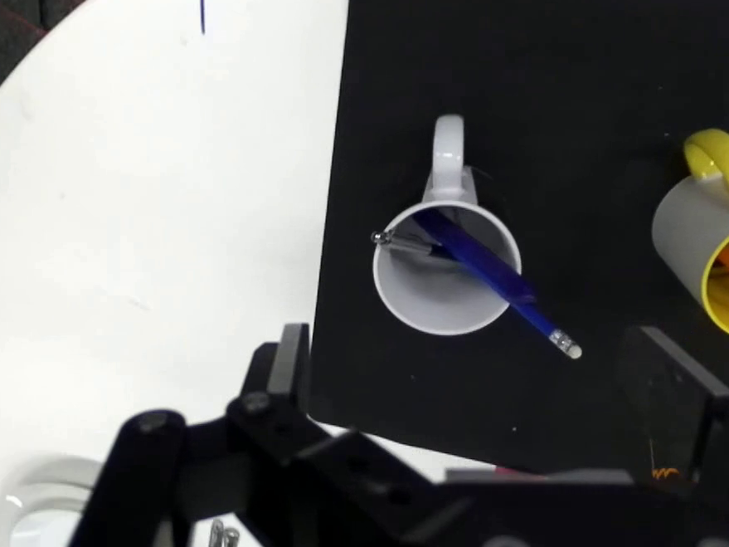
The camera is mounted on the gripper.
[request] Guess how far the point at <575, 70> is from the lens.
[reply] 0.391 m
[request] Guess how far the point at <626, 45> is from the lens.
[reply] 0.380 m
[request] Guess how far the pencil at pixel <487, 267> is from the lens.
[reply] 0.342 m
